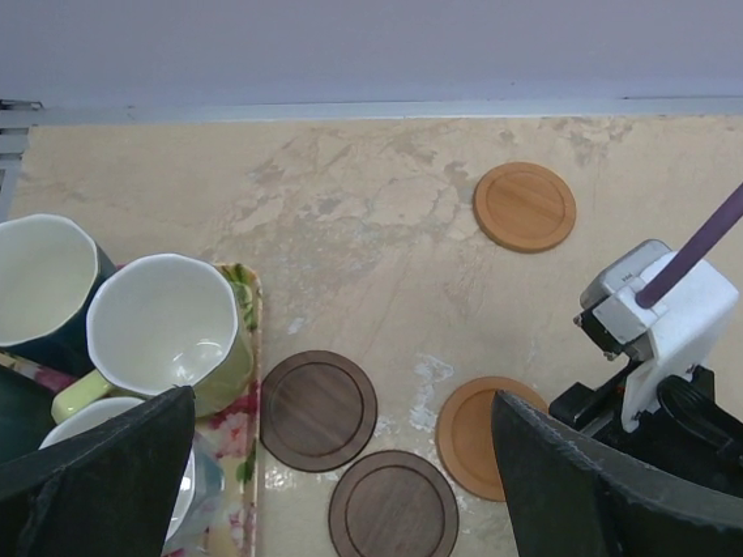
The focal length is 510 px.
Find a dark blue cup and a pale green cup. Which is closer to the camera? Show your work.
Dark blue cup: pixel (22, 289), depth ≈ 29.5 cm
Pale green cup: pixel (167, 328), depth ≈ 34.1 cm
Compare the depths: 29.5 < 34.1
Answer: dark blue cup
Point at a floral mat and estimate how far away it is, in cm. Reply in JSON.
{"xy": [242, 551], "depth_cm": 34.0}
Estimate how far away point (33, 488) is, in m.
0.077
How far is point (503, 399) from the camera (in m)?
0.138
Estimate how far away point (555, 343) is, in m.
0.406
